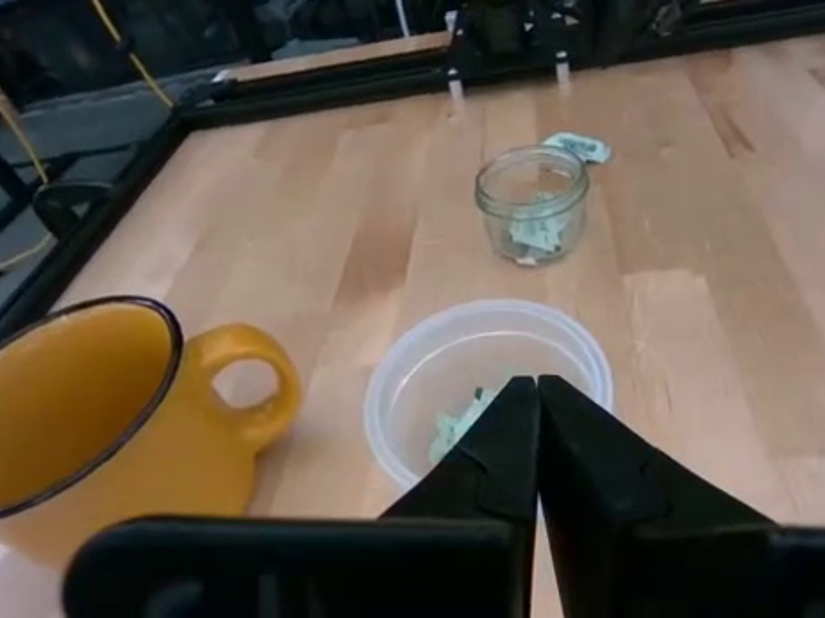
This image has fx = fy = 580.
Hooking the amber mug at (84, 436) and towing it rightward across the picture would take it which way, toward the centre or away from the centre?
Toward the centre.
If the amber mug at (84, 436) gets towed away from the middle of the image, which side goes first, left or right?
Left.
